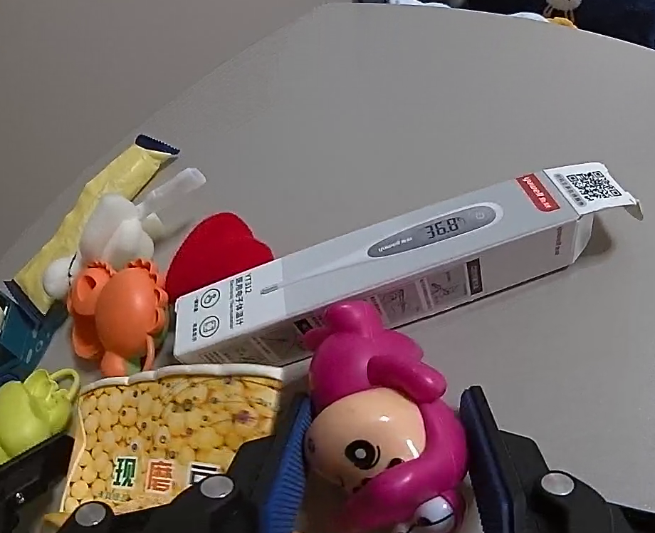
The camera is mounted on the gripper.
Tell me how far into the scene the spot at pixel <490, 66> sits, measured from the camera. Its depth is about 0.240 metres.
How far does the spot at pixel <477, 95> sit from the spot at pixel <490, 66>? My estimate is 0.039 metres.
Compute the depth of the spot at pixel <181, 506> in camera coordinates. Looks like 0.070 metres.
